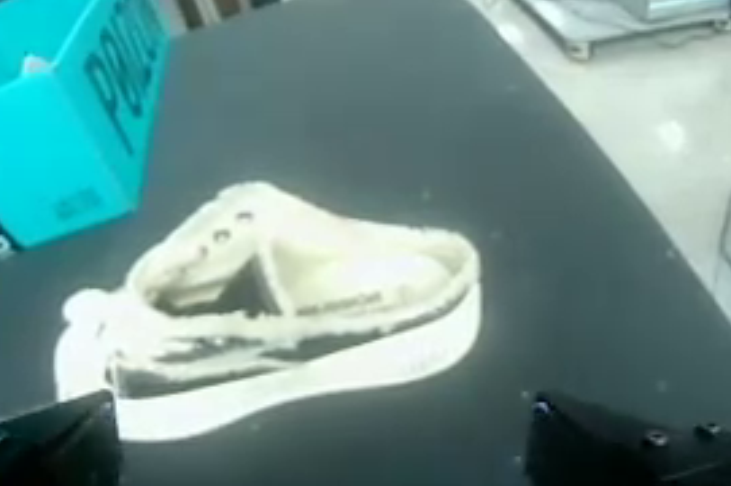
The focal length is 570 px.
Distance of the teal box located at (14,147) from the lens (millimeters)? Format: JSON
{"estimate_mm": 428}
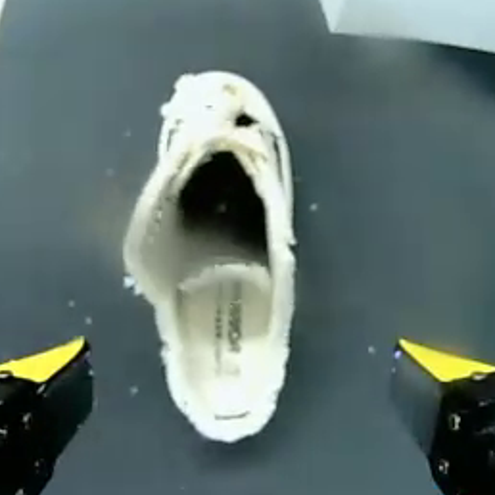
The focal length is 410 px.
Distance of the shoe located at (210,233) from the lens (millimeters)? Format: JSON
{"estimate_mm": 265}
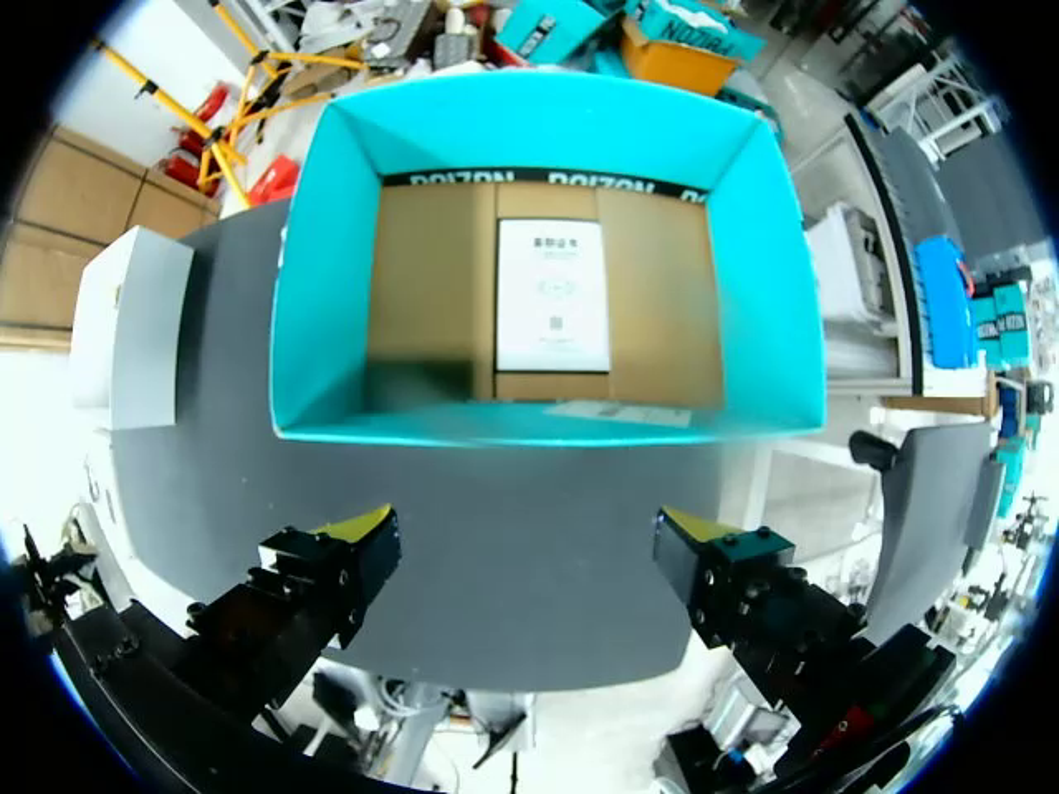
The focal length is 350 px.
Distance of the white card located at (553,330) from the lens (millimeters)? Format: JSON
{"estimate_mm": 346}
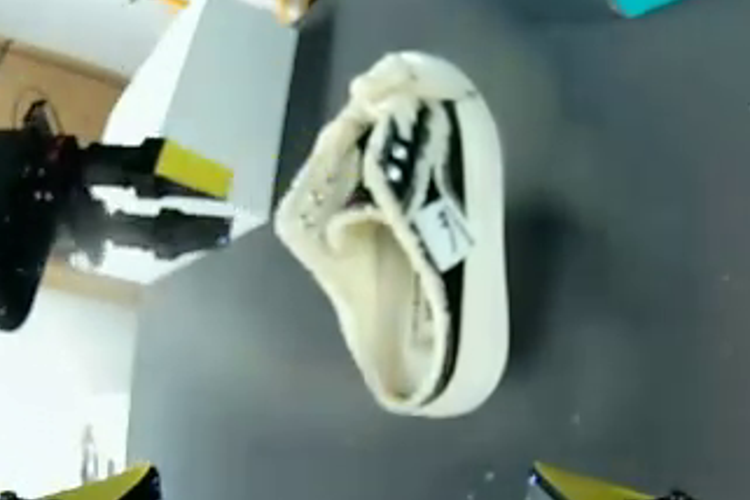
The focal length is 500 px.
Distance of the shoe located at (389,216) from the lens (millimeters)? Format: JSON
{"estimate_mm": 240}
